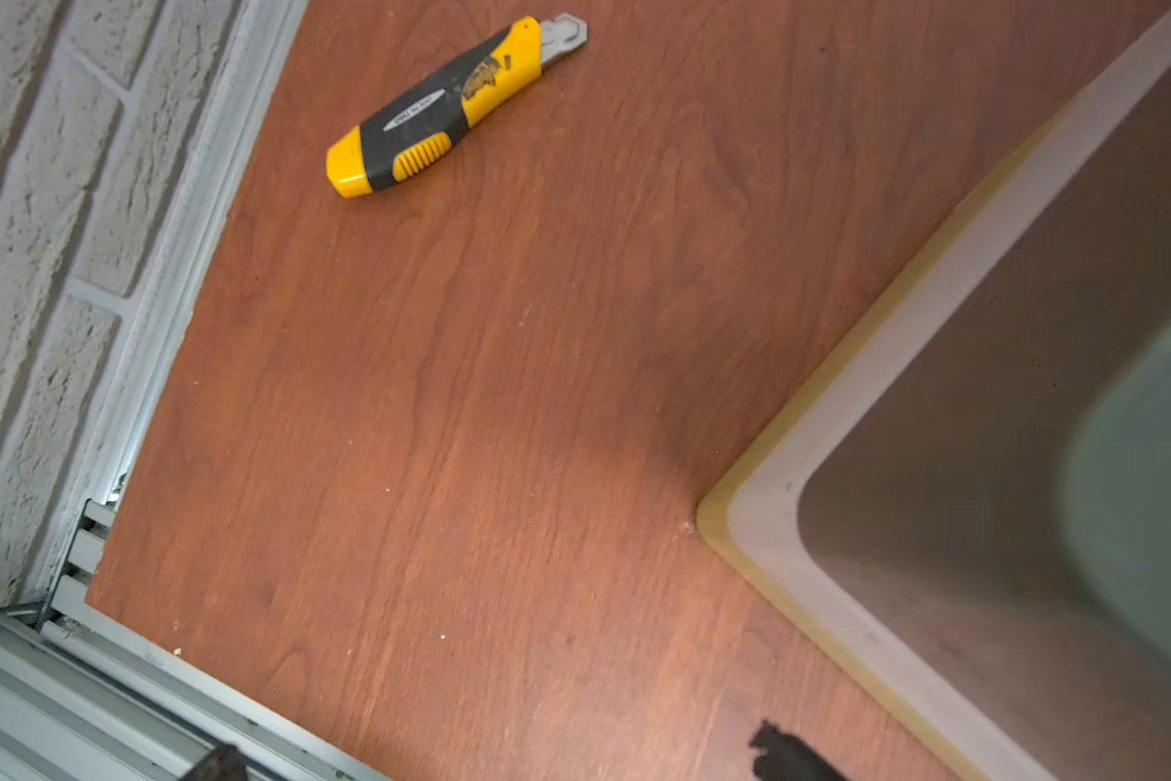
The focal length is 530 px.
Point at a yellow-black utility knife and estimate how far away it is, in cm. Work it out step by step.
Position in the image: (419, 127)
Opposite edges: (334, 187), (576, 18)
Span in the image = sqrt((576 - 334)^2 + (187 - 18)^2) = 295 px
True span: about 16.0 cm
Depth = focal length * true span / span in the image = 530 * 16.0 / 295 = 28.7 cm
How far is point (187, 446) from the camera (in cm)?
31.9
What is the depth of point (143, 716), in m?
0.31
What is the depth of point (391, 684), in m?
0.28
